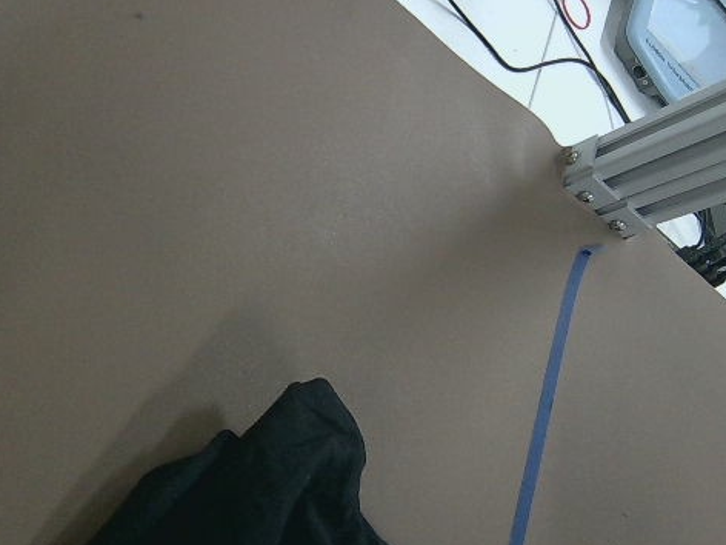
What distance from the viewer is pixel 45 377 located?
0.26 metres

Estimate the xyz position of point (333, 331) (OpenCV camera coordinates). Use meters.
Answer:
(-0.014, 0.027, 0.327)

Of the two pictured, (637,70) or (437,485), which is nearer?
(437,485)

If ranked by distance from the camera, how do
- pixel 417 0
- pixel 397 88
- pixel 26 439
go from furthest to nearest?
pixel 417 0, pixel 397 88, pixel 26 439

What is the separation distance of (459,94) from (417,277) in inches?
4.71

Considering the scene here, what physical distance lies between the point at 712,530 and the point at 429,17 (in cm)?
42.8

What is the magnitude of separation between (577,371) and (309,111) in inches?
8.42

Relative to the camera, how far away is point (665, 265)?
0.49 meters

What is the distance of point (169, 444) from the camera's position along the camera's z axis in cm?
27.5

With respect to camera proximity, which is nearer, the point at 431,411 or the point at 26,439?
the point at 26,439

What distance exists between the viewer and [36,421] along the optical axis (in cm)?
25.1

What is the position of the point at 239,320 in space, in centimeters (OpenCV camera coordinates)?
(-5.2, 2.0, 30.2)

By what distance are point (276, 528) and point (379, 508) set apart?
0.07 meters

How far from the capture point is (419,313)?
1.175 feet

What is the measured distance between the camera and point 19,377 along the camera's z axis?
25.1cm

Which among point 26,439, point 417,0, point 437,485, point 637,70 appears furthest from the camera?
point 637,70

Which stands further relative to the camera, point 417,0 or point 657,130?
point 417,0

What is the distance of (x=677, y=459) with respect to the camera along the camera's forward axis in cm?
44.8

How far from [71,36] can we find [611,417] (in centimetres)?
34.7

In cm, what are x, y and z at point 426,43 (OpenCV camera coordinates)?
(3.7, -13.1, 40.7)

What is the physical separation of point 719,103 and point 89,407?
33.2cm

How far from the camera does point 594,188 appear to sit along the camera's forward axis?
431 millimetres

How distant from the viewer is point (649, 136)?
39.5 centimetres
